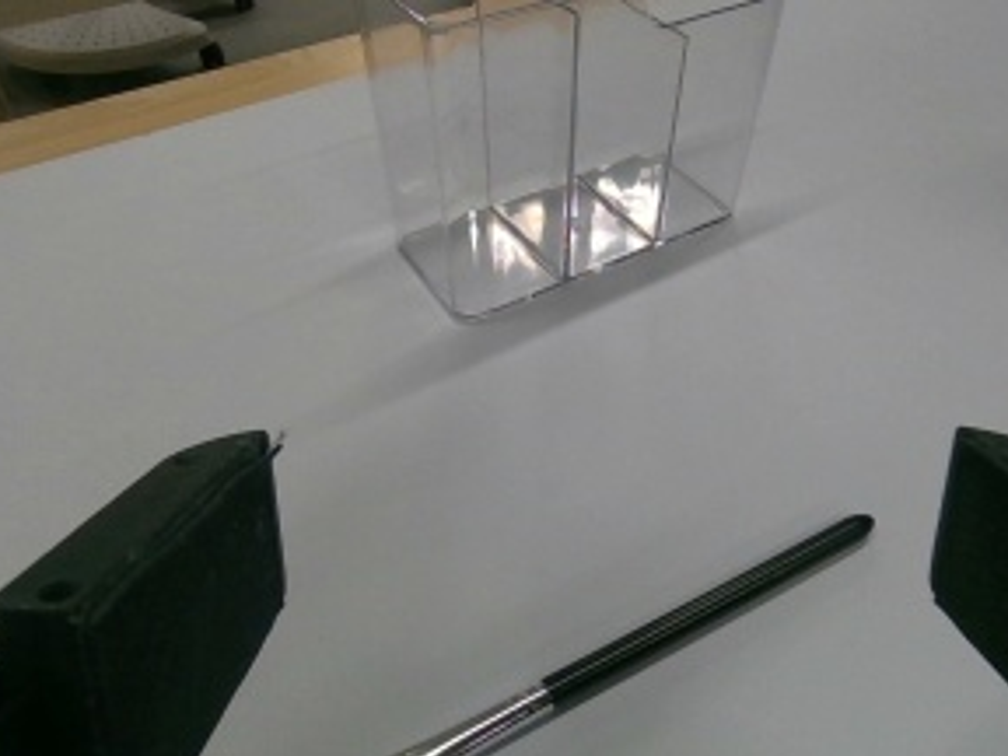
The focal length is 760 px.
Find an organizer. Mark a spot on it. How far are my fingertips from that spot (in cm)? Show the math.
Where the fingertips would meet: pixel (599, 463), depth ≈ 11.2 cm
Organizer: pixel (568, 110), depth ≈ 22.4 cm
Ahead = object depth − fingertip depth = 22.4 − 11.2 = 11.2 cm
Right of the fingertips ≈ 0.2 cm
Down from the fingertips ≈ -9.8 cm
Straight-line distance = √(ahead² + right² + down²) = √(11.2² + 0.2² + (-9.8)²) = 14.9 cm
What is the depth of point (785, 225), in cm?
30.2
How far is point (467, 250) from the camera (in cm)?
24.2
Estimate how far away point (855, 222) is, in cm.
30.3
